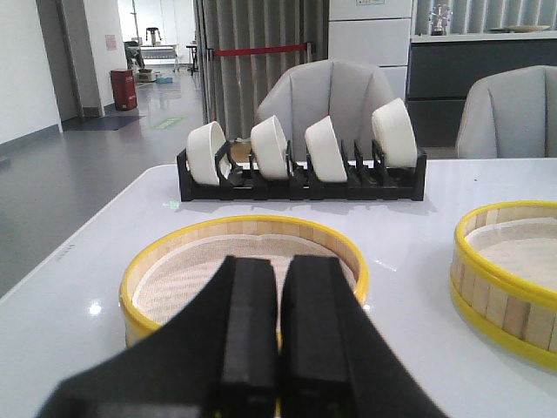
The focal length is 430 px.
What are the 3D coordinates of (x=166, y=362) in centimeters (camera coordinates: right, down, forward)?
(-1.8, 2.8, 7.0)

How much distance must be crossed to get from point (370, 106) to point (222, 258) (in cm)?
112.1

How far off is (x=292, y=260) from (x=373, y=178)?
2.145 feet

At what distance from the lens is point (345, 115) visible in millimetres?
1548

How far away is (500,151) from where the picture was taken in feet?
3.393

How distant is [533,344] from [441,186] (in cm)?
43.1

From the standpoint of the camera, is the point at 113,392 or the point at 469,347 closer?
the point at 113,392

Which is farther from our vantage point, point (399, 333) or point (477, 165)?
point (477, 165)

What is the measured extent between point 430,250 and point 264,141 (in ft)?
1.031

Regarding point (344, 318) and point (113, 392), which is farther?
point (344, 318)

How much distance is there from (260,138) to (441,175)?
0.360 meters

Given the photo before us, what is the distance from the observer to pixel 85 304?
18.04 inches

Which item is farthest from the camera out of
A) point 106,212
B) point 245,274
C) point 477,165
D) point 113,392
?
point 477,165

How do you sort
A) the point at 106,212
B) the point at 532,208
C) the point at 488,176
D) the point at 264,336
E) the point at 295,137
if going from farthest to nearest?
1. the point at 295,137
2. the point at 488,176
3. the point at 106,212
4. the point at 532,208
5. the point at 264,336

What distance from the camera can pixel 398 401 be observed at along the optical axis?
0.218 feet

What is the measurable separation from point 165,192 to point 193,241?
0.316 m

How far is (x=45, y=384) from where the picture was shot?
352 millimetres

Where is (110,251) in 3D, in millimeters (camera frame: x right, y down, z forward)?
(-223, 81, 569)

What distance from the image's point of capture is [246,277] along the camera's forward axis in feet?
0.342

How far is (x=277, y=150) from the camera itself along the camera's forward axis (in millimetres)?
701

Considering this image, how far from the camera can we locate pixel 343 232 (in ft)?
1.971

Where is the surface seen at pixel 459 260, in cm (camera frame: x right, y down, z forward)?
(17.8, 7.0, 42.6)

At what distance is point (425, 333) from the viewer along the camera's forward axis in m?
0.397
